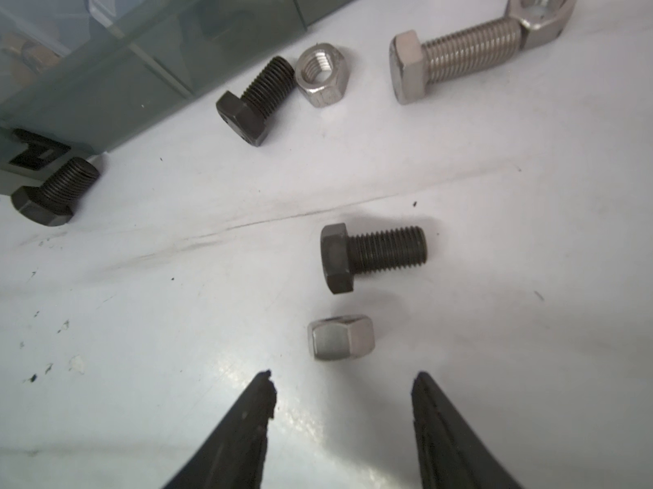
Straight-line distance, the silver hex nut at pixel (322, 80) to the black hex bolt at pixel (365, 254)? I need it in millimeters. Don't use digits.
ninety-one millimetres
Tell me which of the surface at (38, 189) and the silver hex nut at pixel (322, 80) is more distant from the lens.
the surface at (38, 189)
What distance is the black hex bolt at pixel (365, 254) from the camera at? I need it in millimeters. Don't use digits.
one hundred four millimetres
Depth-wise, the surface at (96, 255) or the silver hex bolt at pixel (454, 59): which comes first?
the silver hex bolt at pixel (454, 59)
